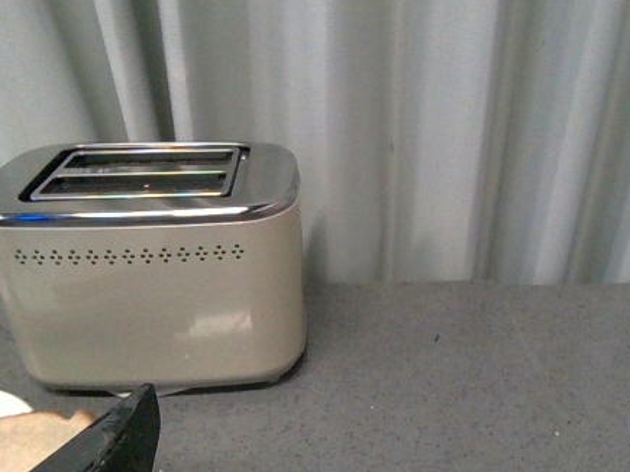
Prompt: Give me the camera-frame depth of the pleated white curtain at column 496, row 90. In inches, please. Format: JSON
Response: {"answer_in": 22.5}

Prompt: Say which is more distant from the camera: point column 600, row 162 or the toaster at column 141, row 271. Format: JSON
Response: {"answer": "point column 600, row 162"}

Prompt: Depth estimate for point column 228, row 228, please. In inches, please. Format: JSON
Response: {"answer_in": 16.8}

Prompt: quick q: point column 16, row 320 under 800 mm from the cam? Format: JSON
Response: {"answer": true}

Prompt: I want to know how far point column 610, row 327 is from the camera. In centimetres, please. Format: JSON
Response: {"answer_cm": 58.2}

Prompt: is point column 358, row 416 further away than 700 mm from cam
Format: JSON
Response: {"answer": false}

